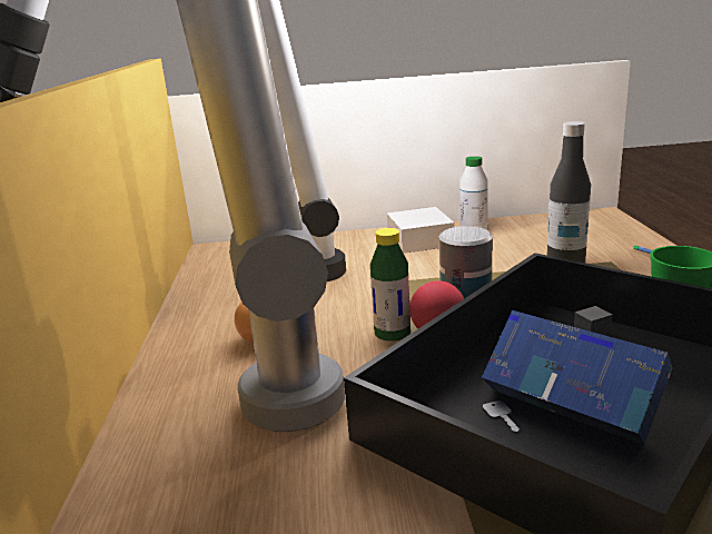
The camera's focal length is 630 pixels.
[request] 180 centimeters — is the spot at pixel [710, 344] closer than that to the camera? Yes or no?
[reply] Yes.
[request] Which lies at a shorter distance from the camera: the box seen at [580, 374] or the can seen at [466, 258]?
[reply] The box.
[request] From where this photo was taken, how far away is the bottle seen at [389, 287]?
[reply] 81.2 centimeters.
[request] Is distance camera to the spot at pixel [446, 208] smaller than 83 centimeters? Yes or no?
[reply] No.
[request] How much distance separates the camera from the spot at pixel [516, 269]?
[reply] 84.7 centimeters.
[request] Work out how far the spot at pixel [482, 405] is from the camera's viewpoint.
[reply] 68.9 centimeters.
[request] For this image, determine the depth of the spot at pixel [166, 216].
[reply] 107.9 centimeters.
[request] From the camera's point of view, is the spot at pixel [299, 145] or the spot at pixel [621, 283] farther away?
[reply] The spot at pixel [299, 145].
